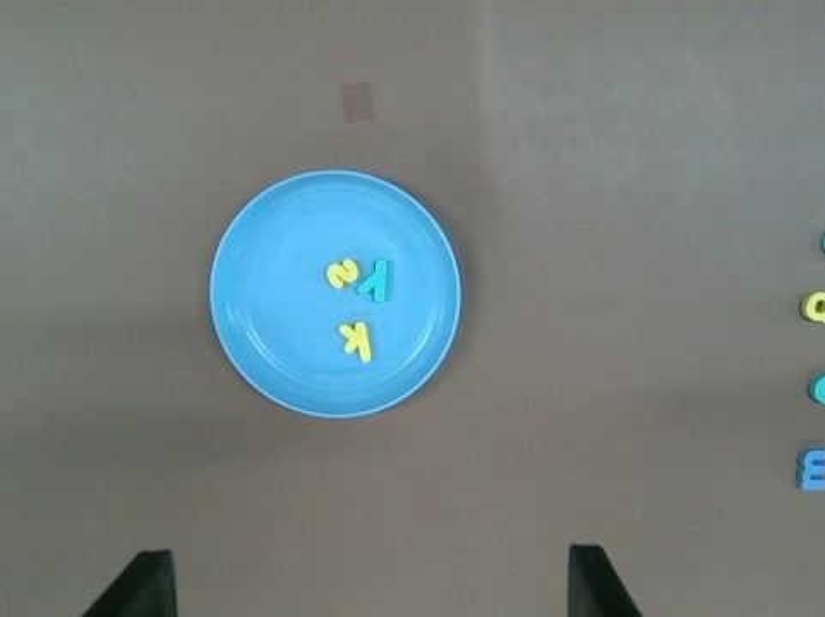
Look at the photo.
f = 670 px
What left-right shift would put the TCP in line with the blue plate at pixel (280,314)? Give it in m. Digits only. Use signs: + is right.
-0.102

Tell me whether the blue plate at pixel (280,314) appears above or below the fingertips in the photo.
above

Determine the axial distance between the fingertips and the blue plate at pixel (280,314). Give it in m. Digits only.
0.385

